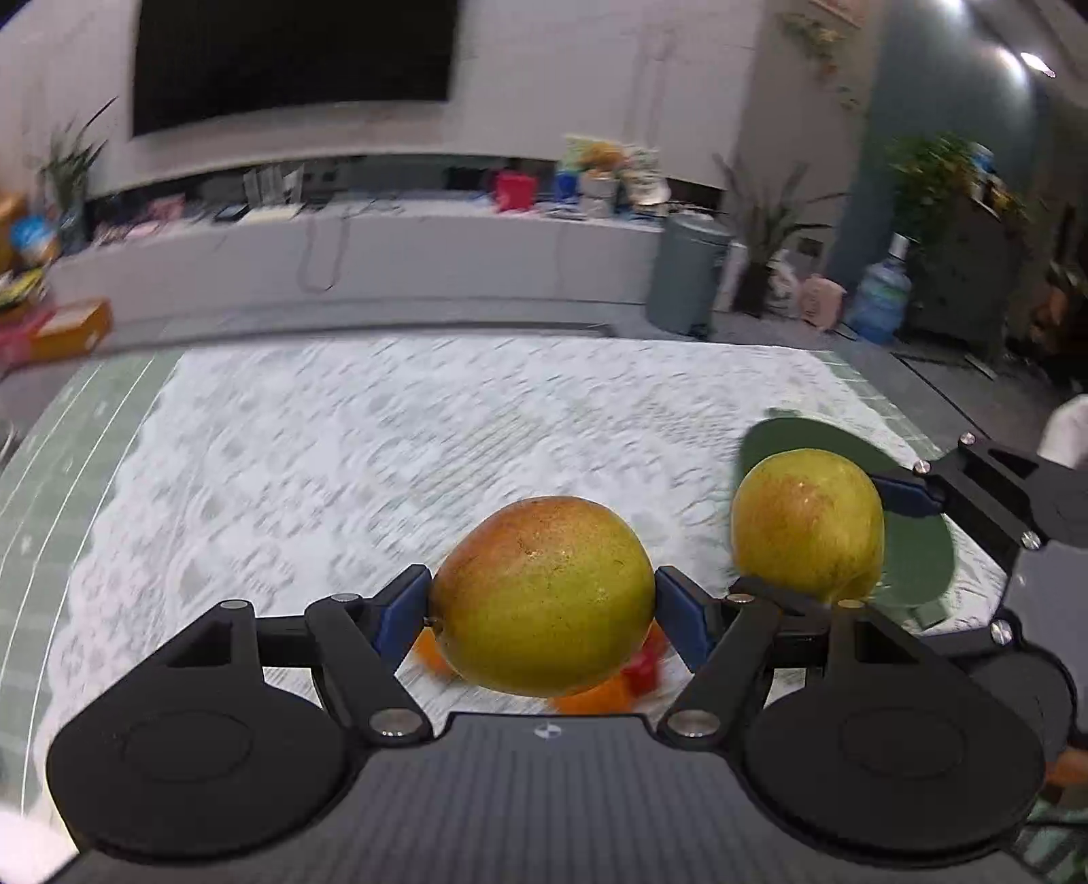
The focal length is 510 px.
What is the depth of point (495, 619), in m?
0.119
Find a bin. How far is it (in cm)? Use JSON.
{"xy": [687, 273], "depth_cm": 162.2}
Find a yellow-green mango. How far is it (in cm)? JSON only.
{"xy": [545, 585], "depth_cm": 12.0}
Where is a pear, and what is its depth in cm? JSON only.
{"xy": [806, 521], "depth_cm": 15.1}
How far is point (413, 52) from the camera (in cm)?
126.0
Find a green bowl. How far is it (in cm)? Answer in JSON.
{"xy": [919, 558], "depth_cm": 32.4}
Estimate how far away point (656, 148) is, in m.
1.755
